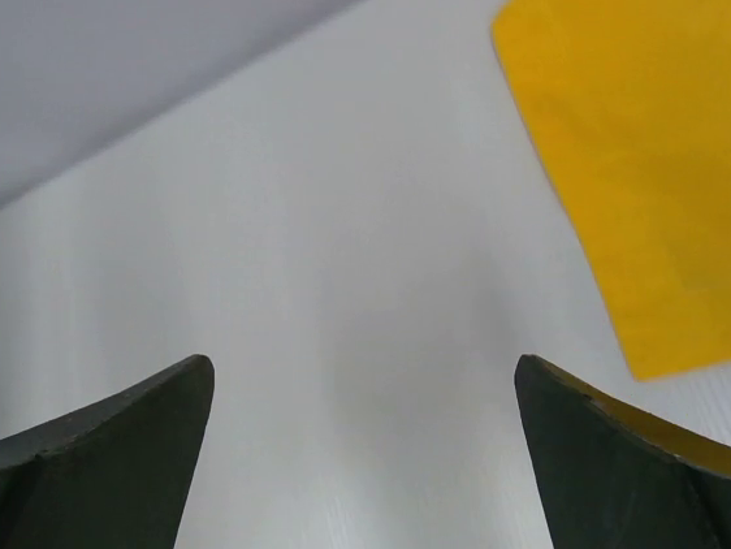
- camera range to the surface at (96, 240) (m): 0.526
- camera depth of the surface at (359, 221) (m): 0.397
- more remote of the surface at (226, 419) and the surface at (117, 154): surface at (117, 154)
- spatial distance the surface at (523, 284) to the surface at (226, 419) (m): 0.257
- the surface at (396, 243) camera distance (m): 0.380
- the surface at (523, 284) z-depth (m): 0.334
- the surface at (96, 240) to the surface at (448, 458) dist (m): 0.413
- distance camera to the surface at (448, 458) (m): 0.333
